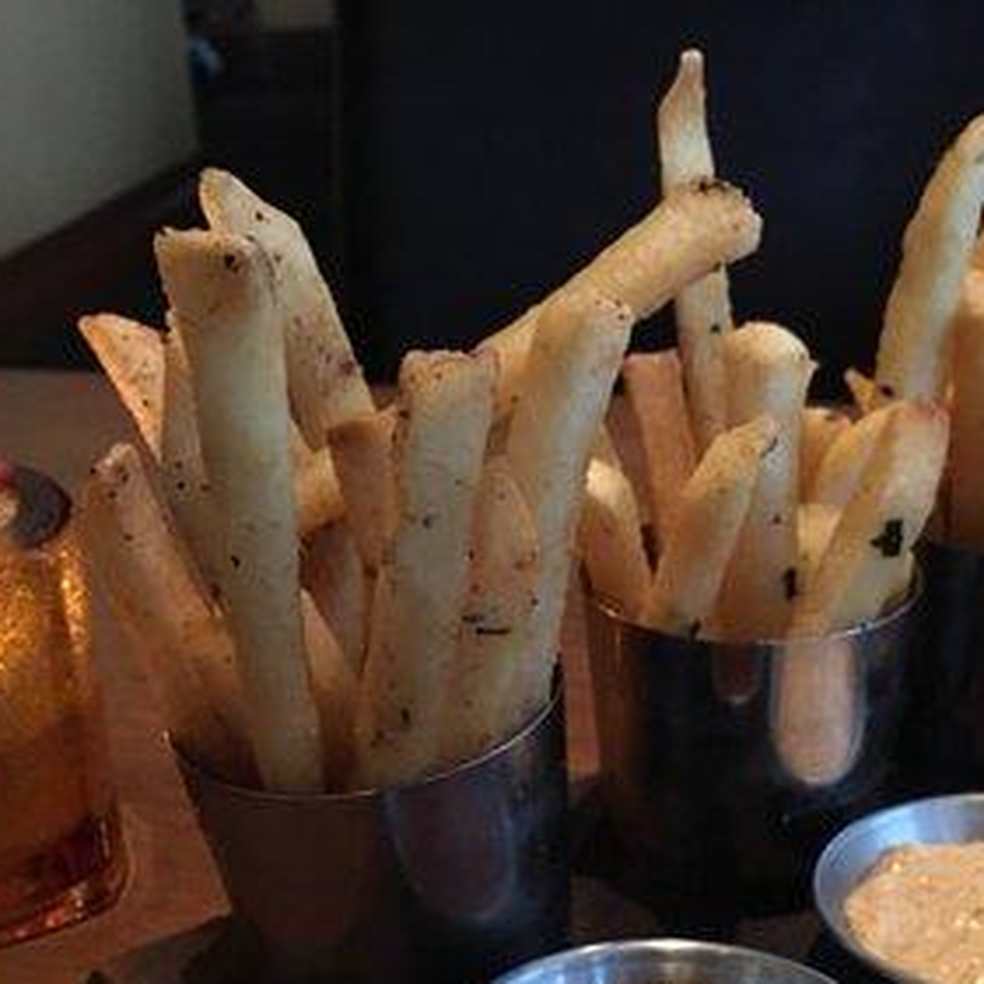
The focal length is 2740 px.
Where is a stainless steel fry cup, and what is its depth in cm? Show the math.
Position in the image: (397, 884)
Edge pixels: (246, 926), (565, 838)
Apparent size = √((565 − 246)² + (926 − 838)²) = 331 px
Real size ≈ 5.1 cm
Distance from the camera = focal length × real size / apparent size = 2740 × 5.1 / 331 = 42.2 cm
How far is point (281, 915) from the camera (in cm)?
42.2
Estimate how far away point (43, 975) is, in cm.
47.0
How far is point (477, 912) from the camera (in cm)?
42.9
